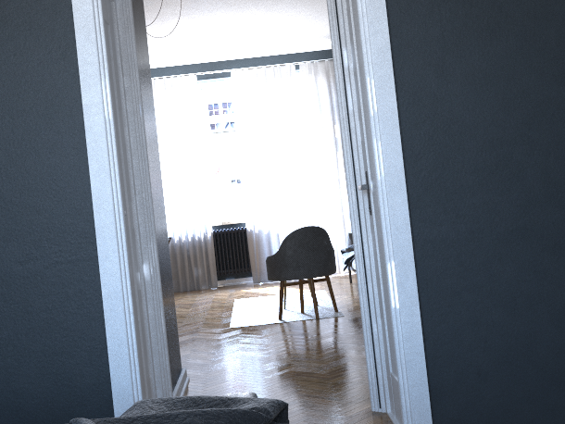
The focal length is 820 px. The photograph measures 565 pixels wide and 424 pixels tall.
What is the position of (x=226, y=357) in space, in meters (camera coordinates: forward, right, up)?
(5.84, -0.40, -1.03)

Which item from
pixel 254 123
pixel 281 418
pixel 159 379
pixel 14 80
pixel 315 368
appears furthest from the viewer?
pixel 254 123

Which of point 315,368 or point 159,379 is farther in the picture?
point 315,368

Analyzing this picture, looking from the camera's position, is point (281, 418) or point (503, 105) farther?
point (503, 105)

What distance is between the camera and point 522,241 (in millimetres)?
3143

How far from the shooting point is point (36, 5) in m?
3.06

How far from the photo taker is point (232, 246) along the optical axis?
1077cm

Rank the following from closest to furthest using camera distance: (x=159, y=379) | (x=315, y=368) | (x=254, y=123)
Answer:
(x=159, y=379) → (x=315, y=368) → (x=254, y=123)

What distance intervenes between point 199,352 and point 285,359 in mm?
881

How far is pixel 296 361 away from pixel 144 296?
1.80 metres

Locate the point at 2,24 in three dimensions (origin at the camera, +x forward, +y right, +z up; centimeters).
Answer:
(306, -106, 71)

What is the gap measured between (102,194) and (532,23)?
1.75 metres

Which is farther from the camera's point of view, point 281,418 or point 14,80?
point 14,80

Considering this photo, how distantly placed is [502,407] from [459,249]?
615mm

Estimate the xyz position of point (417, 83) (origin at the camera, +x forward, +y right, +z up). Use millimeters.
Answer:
(3118, 510, 487)

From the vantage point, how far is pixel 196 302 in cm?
931

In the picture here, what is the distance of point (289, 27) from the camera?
9.31 m

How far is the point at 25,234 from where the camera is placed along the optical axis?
307 centimetres

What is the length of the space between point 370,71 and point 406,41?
184 millimetres

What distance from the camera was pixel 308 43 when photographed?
34.2 ft

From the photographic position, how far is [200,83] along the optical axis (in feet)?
36.2

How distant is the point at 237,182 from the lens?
1097 cm

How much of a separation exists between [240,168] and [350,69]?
6676 mm
